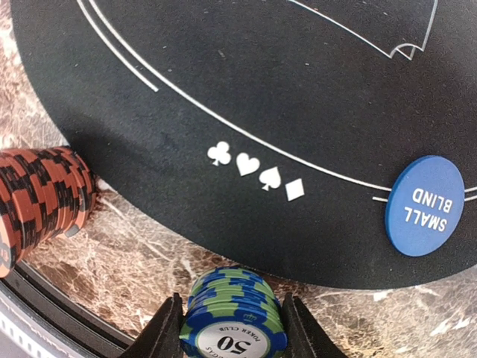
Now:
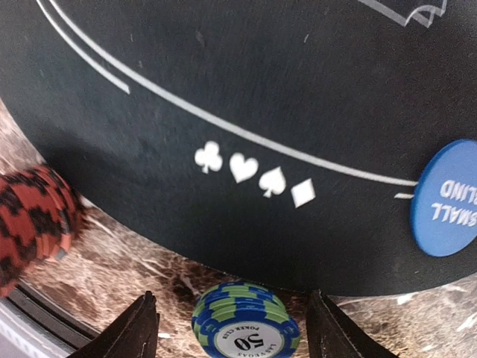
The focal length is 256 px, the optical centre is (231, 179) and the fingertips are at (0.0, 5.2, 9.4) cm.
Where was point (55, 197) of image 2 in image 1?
[77, 176]
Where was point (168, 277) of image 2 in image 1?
[170, 260]
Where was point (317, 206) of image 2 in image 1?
[306, 202]
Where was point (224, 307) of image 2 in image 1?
[219, 295]
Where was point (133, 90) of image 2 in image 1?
[160, 91]
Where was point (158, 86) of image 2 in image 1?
[183, 90]
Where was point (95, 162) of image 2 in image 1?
[117, 149]
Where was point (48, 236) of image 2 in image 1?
[68, 210]
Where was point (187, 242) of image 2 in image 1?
[192, 226]
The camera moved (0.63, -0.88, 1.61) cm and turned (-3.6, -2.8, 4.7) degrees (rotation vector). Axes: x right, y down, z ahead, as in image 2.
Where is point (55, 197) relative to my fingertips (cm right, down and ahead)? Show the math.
Match in image 1: (77, 176)
Lens distortion: too large to triangulate
Depth by eye ~ 8.0 cm
Right of the camera ~ -6.6 cm
Down from the camera ~ 0.7 cm
Offset = (right, down, depth) - fingertips = (-6.6, 0.7, 8.0) - (0.0, 5.2, 9.4) = (-6.6, -4.5, -1.4) cm
Between the fingers? no
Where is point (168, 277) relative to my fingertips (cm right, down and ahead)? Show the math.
Match in image 1: (170, 260)
Lens distortion: too large to triangulate
Depth by eye ~ 9.9 cm
Right of the camera ~ -2.6 cm
Down from the camera ~ 4.1 cm
Offset = (right, down, depth) - fingertips = (-2.6, 4.1, 9.9) - (0.0, 5.2, 9.4) = (-2.6, -1.1, 0.5) cm
Between the fingers? maybe
